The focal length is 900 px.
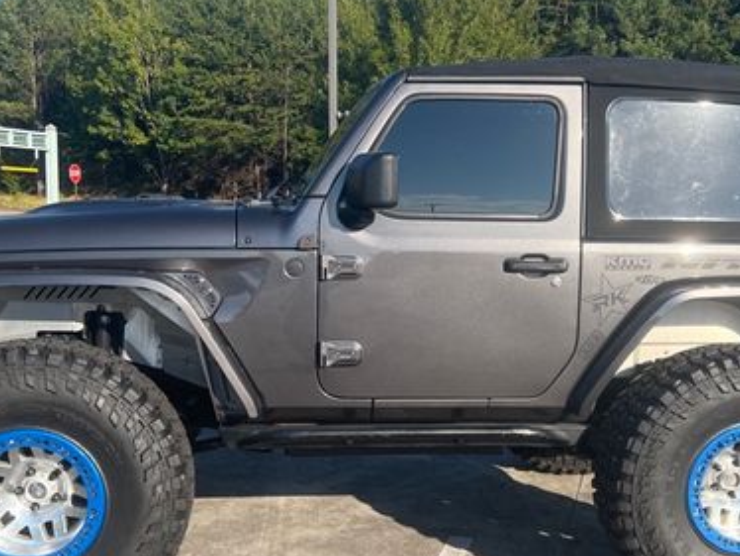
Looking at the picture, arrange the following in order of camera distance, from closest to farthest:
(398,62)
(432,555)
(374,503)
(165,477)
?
1. (165,477)
2. (432,555)
3. (374,503)
4. (398,62)

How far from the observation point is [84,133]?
5831 centimetres

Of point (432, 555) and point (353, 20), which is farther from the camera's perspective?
point (353, 20)

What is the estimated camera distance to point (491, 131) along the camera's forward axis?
143 inches

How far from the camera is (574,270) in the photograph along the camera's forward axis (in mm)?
3541

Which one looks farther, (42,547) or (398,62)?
(398,62)

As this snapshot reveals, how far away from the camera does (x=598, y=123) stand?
3.62 meters

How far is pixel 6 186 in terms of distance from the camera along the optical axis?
60.7 m

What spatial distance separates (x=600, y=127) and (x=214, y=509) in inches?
107

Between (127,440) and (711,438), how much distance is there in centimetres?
221

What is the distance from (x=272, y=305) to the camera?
3.53 metres

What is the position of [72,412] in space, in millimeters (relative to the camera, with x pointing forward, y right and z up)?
(3320, -1085, -492)

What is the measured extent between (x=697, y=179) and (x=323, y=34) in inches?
1833

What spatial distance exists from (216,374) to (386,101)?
129 cm

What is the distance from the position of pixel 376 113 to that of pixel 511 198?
25.1 inches

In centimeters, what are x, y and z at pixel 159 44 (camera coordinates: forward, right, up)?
(5152, -1181, 1311)

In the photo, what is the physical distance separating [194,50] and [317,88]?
9228 millimetres

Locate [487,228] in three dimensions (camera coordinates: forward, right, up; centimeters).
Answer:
(356, 47, 20)

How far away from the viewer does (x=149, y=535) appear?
3.30 meters

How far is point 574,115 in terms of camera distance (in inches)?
142

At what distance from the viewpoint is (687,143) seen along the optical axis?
3650 millimetres

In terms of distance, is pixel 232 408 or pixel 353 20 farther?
pixel 353 20

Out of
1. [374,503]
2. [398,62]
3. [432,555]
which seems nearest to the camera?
[432,555]
